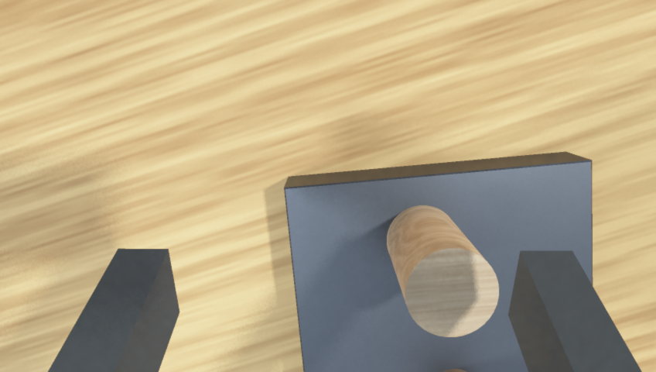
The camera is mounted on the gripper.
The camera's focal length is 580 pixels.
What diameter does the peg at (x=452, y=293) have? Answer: approximately 23 millimetres
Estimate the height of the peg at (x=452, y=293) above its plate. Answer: approximately 47 millimetres
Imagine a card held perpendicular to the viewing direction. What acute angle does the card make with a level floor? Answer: approximately 11°
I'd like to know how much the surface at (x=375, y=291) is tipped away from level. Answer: approximately 0°
